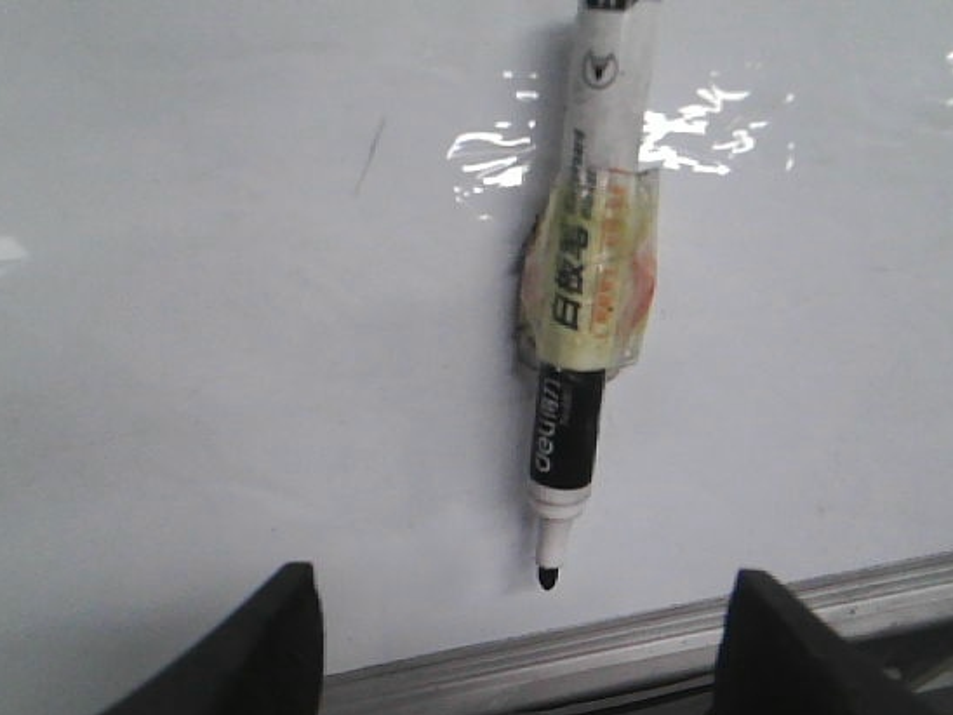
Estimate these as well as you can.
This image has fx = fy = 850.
Input: How far is the marker at pixel 613,44 from where the fingertips are?
A: 0.02 m
B: 0.10 m
C: 0.05 m
D: 0.21 m
Output: B
